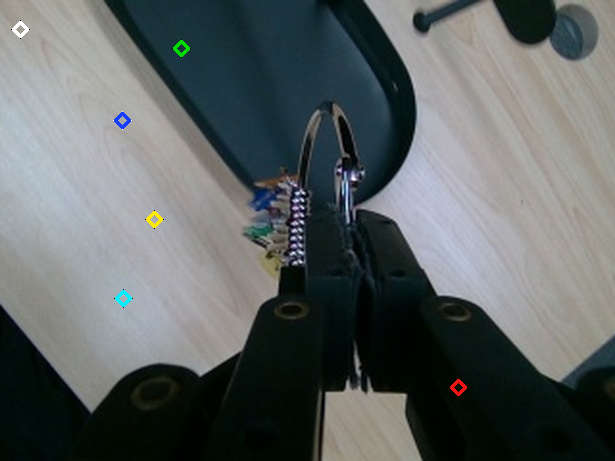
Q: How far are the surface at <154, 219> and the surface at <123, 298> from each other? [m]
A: Estimated: 0.065m.
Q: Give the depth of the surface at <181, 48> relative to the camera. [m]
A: Maybe 0.322m.
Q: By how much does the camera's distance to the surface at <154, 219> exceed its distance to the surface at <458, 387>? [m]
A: Just about 0.266m.
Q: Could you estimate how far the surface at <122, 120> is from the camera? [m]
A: That's 0.318m.
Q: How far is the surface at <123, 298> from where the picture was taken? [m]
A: Its depth is about 0.322m.
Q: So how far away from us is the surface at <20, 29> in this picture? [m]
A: The camera is 0.307m from the surface at <20, 29>.
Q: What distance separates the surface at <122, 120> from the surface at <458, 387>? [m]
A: It comes to 0.324m.
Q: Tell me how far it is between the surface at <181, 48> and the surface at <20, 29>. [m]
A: Somewhere around 0.115m.
